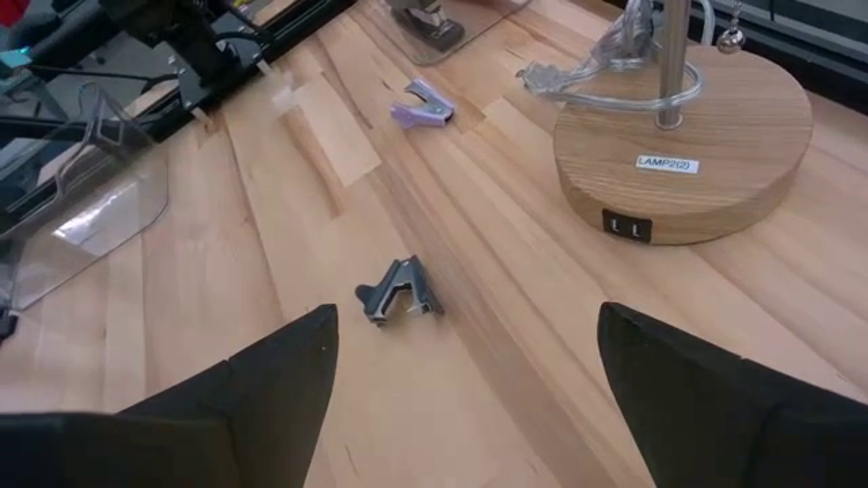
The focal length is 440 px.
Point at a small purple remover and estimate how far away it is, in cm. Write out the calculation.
Pixel: (429, 114)
Endpoints: (407, 127), (436, 92)
Size in pixels = √((436 − 407)² + (127 − 92)²) = 45 px
Actual size ≈ 4.2 cm
Depth = focal length × actual size / size in pixels = 440 × 4.2 / 45 = 41.1 cm
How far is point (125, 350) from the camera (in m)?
0.406
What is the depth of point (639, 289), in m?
0.258
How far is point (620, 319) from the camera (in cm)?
9.5
